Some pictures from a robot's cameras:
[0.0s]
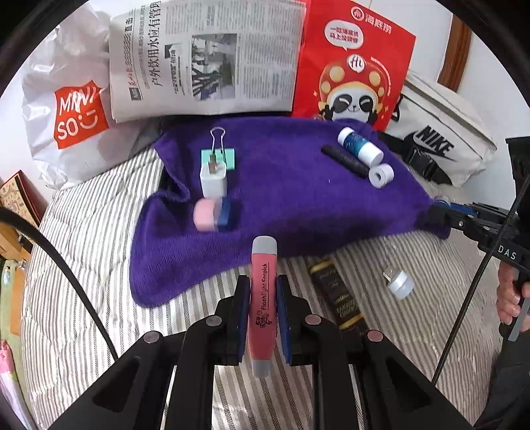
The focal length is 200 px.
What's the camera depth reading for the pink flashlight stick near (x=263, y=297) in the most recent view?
~111 millimeters
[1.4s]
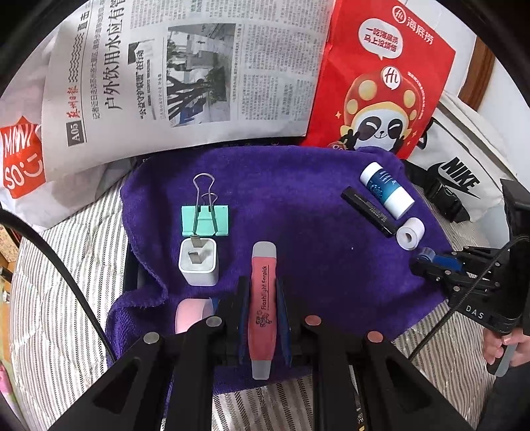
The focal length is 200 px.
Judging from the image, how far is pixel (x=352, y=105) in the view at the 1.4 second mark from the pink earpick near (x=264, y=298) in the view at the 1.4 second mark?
~234 millimeters
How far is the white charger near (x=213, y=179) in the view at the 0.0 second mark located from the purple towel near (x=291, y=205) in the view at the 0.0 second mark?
~85 millimeters
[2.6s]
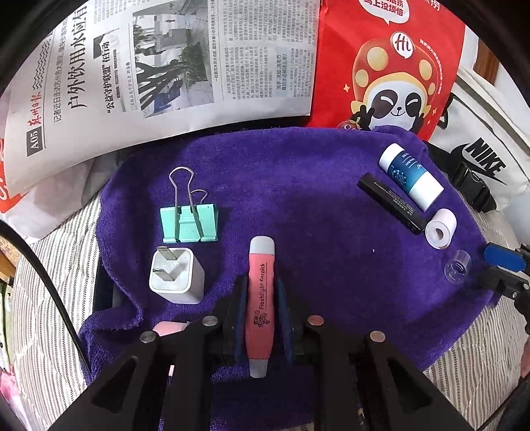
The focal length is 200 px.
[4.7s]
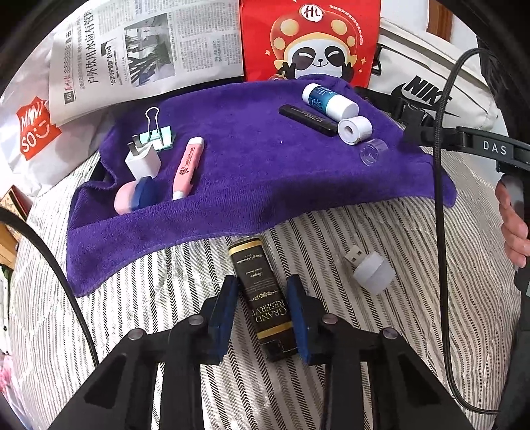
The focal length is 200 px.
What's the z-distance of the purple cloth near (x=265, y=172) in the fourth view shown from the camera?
~170 millimeters
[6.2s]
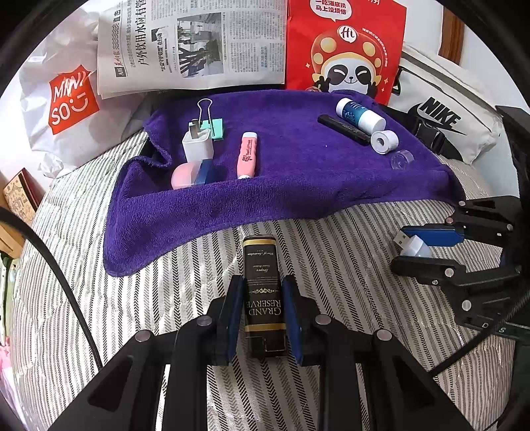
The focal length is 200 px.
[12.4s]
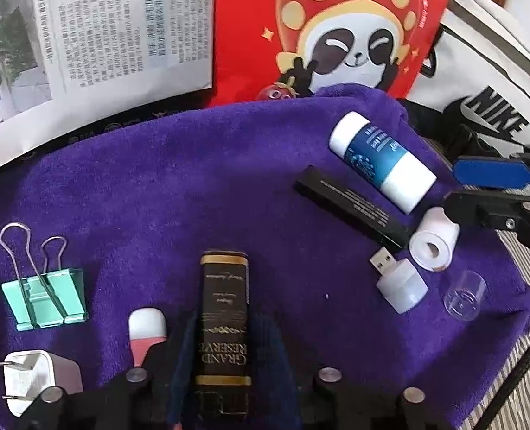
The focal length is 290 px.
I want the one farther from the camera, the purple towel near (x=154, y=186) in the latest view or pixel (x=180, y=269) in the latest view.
the purple towel near (x=154, y=186) in the latest view
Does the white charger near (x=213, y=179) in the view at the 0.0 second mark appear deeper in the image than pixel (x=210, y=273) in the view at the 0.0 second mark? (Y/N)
Y
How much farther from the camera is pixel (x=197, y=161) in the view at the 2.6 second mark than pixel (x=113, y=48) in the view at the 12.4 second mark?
54 millimeters
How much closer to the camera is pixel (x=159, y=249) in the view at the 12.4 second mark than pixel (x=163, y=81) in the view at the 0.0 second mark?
40 millimeters
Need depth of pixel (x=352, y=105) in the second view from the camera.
~194 millimeters
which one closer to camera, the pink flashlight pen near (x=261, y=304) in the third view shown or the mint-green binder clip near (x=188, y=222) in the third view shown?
the pink flashlight pen
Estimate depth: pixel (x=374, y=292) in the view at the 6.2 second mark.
~120 millimeters
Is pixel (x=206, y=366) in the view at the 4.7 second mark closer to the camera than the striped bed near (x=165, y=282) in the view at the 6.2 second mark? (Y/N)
Y
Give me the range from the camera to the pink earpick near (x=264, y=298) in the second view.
~111 millimeters
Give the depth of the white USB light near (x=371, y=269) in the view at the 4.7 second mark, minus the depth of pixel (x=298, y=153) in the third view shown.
-74 millimeters
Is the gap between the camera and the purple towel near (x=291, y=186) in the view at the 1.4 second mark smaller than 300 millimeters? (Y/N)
Y
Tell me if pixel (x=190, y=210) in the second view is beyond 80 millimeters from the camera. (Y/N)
Y
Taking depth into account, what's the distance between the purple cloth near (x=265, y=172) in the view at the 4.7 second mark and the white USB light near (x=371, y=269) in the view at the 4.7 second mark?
~115 millimeters
